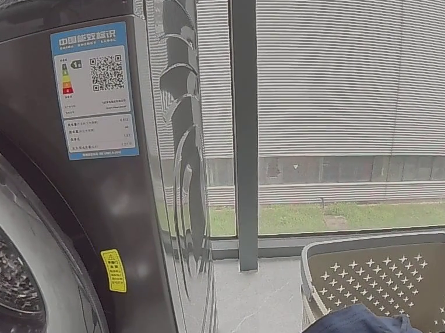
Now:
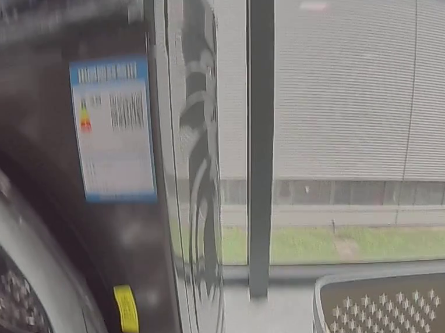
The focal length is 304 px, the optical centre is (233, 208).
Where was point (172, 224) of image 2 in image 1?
[155, 184]
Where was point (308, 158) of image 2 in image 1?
[296, 135]
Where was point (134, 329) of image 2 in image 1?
[122, 290]
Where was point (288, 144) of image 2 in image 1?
[274, 121]
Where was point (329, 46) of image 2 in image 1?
[312, 21]
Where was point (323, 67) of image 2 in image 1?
[307, 42]
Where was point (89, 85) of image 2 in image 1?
[69, 50]
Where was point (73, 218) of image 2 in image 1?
[58, 183]
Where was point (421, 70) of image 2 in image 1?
[406, 44]
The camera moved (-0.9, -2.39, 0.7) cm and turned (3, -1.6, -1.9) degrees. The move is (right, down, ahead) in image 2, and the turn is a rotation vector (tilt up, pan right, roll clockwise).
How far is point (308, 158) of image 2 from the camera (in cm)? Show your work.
Match in image 1: (296, 135)
Lens distortion: small
Without the rotation = (296, 135) rotated by (-3, 1.6, 1.9) degrees = (306, 153)
Disparity in y = 153 - 158 = -5 px, too small to triangulate
Estimated depth: about 102.9 cm
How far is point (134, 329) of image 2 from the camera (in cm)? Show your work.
Match in image 1: (122, 290)
Lens distortion: too large to triangulate
Estimated depth: about 30.0 cm
